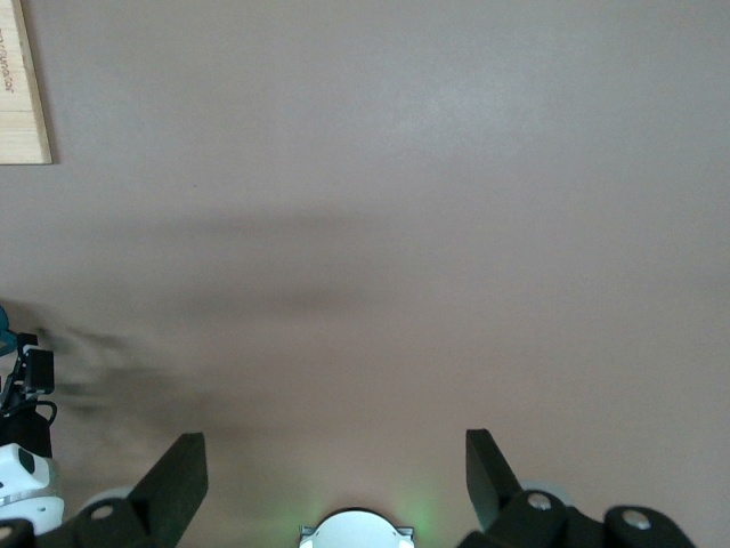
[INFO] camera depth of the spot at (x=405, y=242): 59.3 cm
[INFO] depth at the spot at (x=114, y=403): 67.2 cm
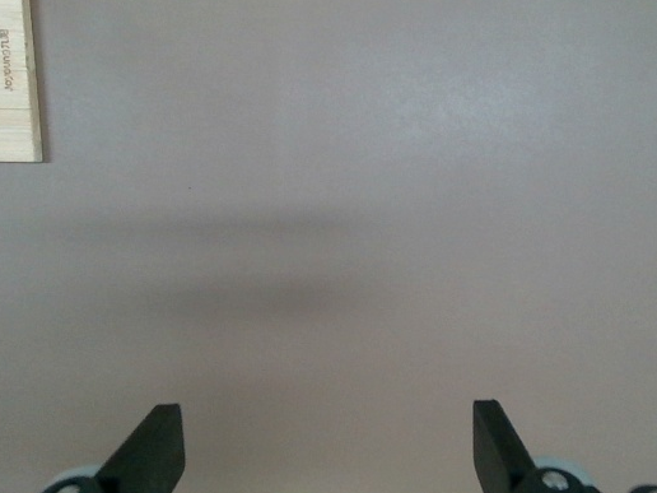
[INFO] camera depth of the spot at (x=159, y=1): 58.9 cm
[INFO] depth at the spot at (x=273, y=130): 60.6 cm
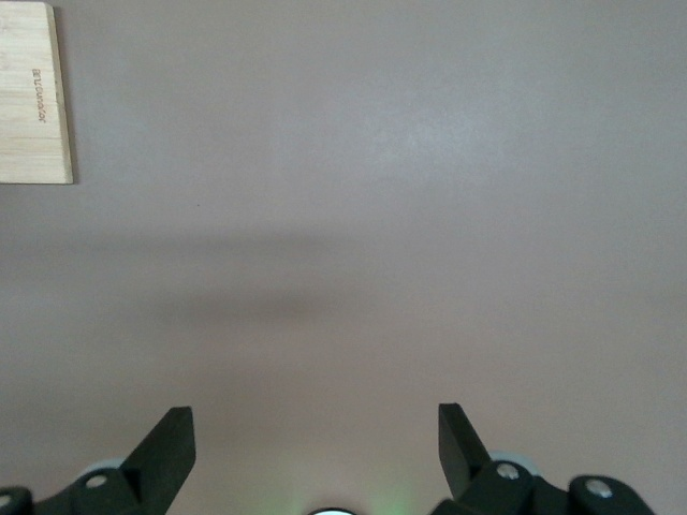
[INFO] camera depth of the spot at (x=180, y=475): 13.7 cm
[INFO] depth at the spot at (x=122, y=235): 62.6 cm
